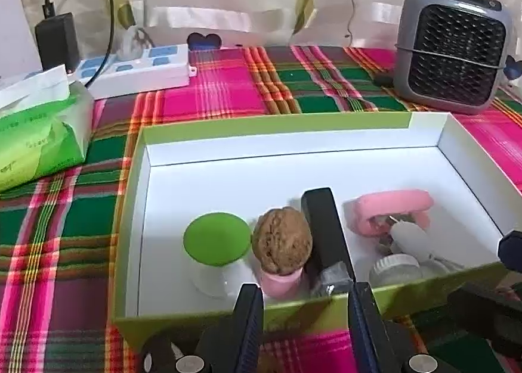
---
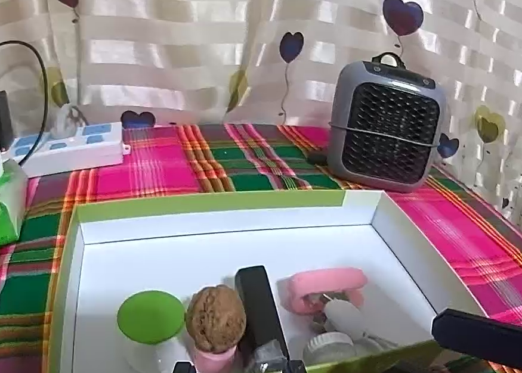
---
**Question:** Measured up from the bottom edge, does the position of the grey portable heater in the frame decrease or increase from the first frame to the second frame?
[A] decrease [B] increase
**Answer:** [A]

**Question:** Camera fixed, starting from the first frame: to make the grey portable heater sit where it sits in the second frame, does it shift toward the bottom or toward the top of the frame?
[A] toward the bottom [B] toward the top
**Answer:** [A]

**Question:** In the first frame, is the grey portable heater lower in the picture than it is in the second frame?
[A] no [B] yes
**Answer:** [A]

